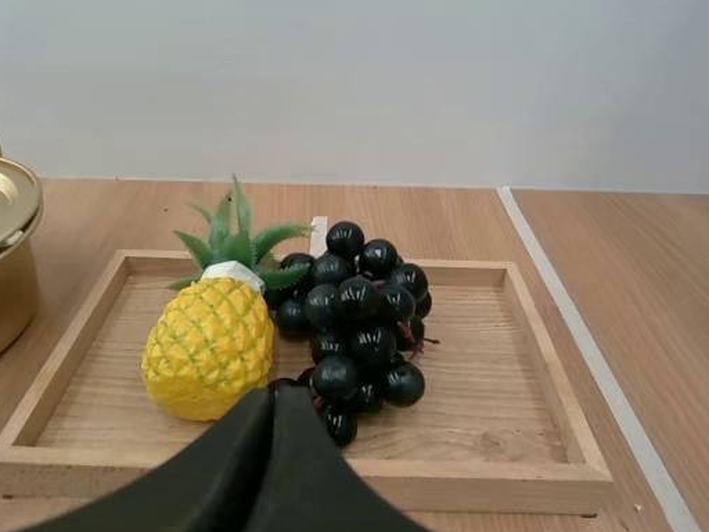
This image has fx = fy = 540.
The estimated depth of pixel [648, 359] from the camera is 32 cm.
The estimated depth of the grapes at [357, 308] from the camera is 24 cm.
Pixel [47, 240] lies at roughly 40 cm from the camera.
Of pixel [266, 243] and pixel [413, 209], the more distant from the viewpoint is pixel [413, 209].
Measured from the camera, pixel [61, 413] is 26 cm away.
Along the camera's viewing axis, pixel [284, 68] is 43 cm out.
